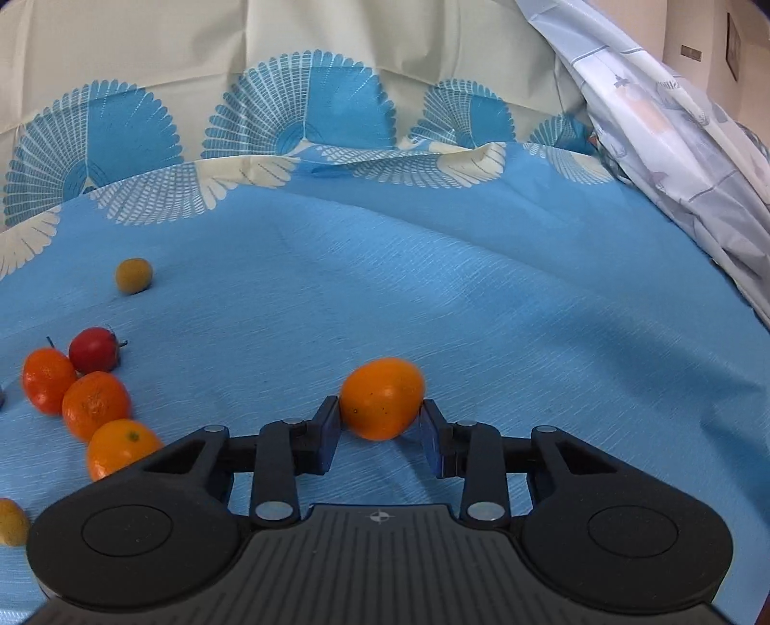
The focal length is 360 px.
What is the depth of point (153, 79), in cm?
29.0
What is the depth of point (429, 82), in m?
0.44
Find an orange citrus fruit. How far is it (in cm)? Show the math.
Pixel: (383, 405)
Endpoints: (339, 399), (423, 399)
Apparent size = 423 − 339 = 84 px
Actual size ≈ 3.1 cm
Depth = focal length × actual size ÷ apparent size = 360 × 3.1 ÷ 84 = 13.3 cm
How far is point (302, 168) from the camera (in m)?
0.37
